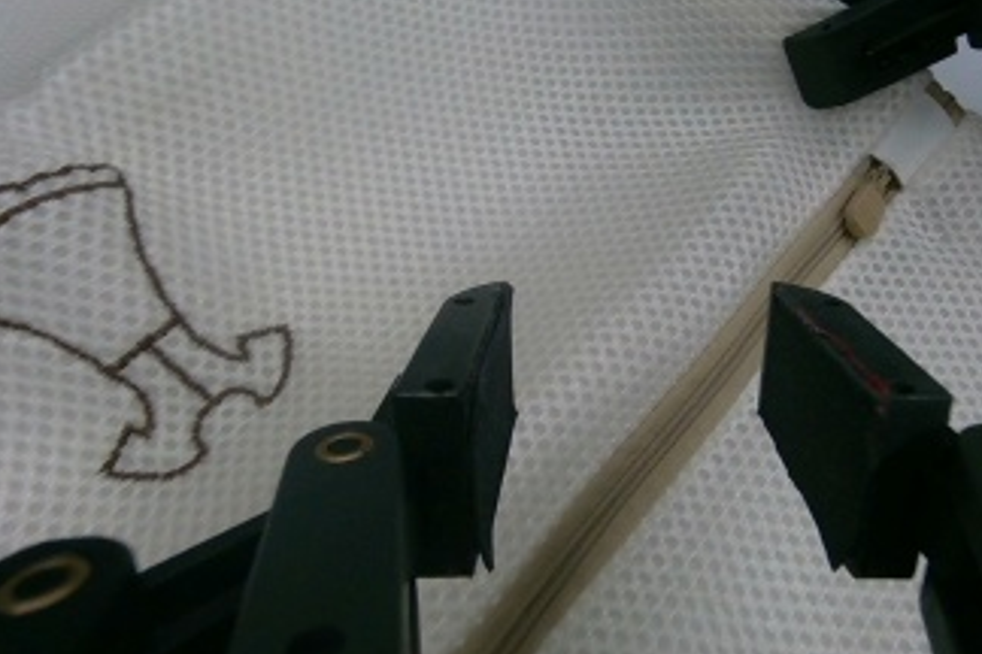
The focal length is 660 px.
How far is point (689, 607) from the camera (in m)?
0.14
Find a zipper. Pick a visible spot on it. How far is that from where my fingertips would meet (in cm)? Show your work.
Where the fingertips would meet: pixel (635, 337), depth: about 11.2 cm
Zipper: pixel (622, 492), depth: about 15.1 cm
Ahead = object depth - fingertip depth = 15.1 - 11.2 = 3.9 cm
Right of the fingertips: about 0.1 cm
Down from the fingertips: about 3.8 cm
Distance = sqrt(ahead^2 + right^2 + down^2) = sqrt(3.9^2 + 0.1^2 + 3.8^2) = 5.4 cm
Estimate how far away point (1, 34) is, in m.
0.20
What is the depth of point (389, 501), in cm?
6.2
